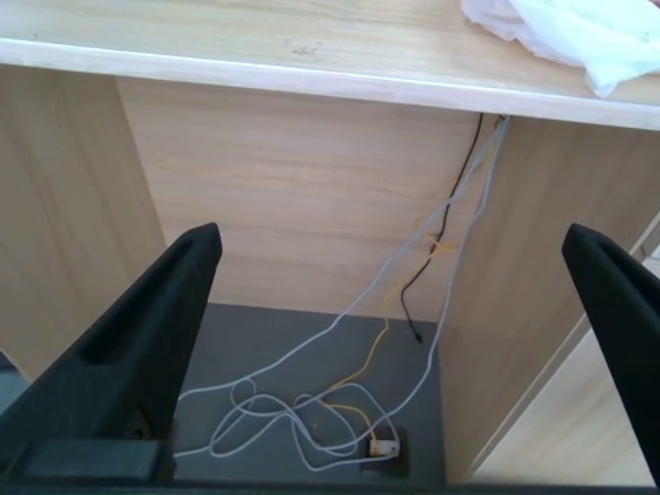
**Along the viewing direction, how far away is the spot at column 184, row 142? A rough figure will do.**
The depth is 99 cm.

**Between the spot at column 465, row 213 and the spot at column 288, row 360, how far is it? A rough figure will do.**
Around 62 cm.

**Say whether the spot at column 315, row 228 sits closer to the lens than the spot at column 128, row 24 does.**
No

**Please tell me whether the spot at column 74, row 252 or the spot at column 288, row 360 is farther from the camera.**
The spot at column 288, row 360, by depth.

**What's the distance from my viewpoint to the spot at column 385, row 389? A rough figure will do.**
It's 120 cm away.

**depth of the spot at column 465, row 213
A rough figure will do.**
Depth: 103 cm.

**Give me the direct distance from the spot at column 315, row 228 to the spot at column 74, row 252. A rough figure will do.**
51 cm

